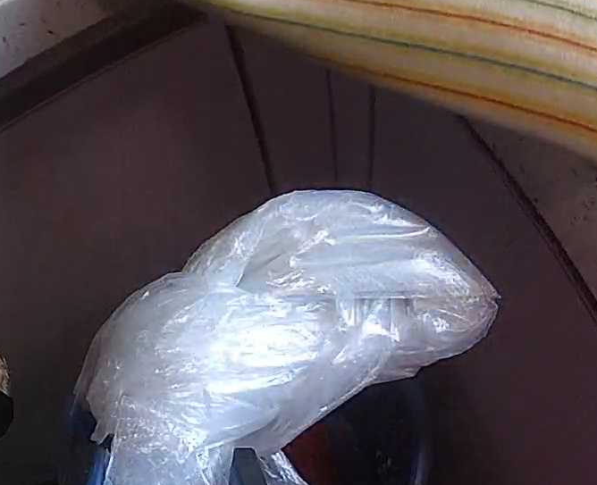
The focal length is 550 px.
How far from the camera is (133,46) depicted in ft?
0.778

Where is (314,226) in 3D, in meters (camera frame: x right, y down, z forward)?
(0.004, -0.004, 0.134)

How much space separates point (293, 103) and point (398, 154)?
78mm

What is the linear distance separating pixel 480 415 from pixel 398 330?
0.775ft

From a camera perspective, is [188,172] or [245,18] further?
[188,172]

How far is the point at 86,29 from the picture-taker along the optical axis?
0.211m

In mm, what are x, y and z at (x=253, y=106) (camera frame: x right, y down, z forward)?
(-24, -79, 314)

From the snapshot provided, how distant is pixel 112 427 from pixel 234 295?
0.041m

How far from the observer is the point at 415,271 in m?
0.132

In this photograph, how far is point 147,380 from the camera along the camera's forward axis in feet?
0.382

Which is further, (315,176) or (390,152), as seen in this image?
(315,176)

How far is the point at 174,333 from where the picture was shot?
120 mm

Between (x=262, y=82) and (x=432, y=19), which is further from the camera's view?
(x=262, y=82)

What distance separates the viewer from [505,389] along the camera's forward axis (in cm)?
27.5

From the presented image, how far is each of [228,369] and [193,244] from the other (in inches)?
11.59

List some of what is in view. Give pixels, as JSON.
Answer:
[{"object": "crumpled clear plastic bag", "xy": [268, 321]}]

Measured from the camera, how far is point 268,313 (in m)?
0.124

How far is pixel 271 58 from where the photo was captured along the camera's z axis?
288 millimetres
